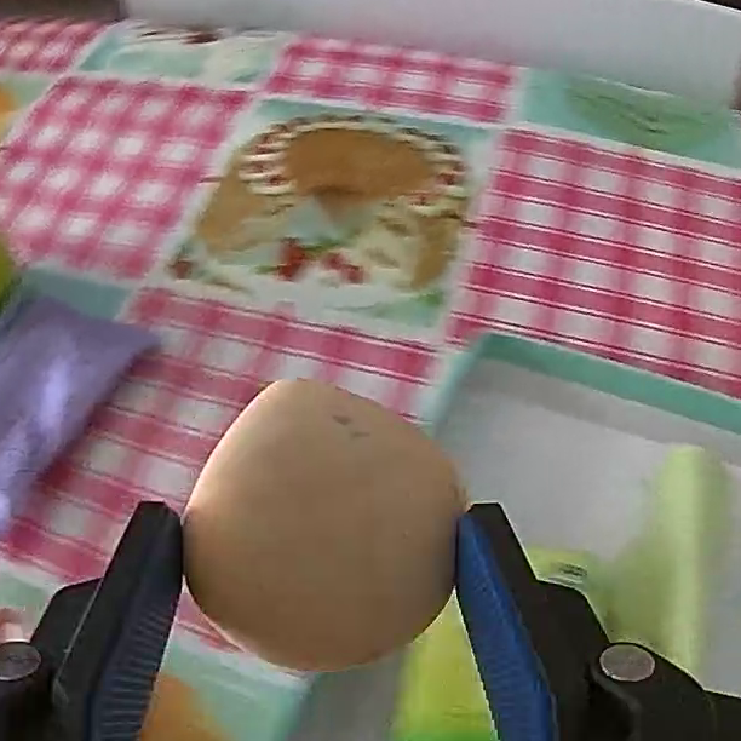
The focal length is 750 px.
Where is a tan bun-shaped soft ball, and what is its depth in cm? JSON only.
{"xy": [320, 522], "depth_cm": 11.1}
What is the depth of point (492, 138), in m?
0.315
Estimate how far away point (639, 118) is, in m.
0.316
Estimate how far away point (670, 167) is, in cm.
29.5
